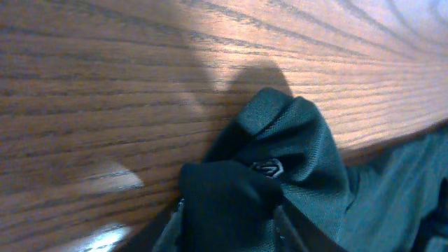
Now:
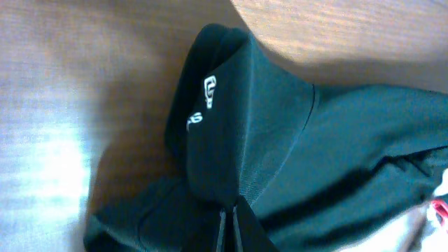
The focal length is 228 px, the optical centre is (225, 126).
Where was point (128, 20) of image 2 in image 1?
[115, 182]
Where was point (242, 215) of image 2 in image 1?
on the gripper
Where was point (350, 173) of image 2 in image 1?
out of view
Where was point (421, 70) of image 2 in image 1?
[439, 124]
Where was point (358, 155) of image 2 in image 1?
[397, 236]
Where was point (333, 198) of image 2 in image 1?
out of view
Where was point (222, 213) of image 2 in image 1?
on the gripper
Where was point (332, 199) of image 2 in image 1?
out of view
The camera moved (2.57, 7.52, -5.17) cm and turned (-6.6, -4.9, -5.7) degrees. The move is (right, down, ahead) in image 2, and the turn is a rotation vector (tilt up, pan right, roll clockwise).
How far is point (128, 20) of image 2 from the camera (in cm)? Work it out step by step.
Match in image 1: (115, 182)
Lens distortion: small
With the camera's turn undone = (115, 182) rotated by (6.6, 4.9, 5.7) degrees = (136, 144)
Shift in y = 144 - 20 = 124 px
Pixels from centre = 144 - 126 = 18 px
Depth = (focal length · move down - pixels from centre · move ahead) / shift = (228 · 7.52 - 18 · (-5.17)) / 124 = (1714.56 - (-93.06)) / 124 = 1807.62 / 124 = 14.6 cm
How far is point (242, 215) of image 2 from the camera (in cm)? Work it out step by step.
Match in image 1: it moves with the camera, so can't triangulate
Depth by eye ≈ 7.9 cm
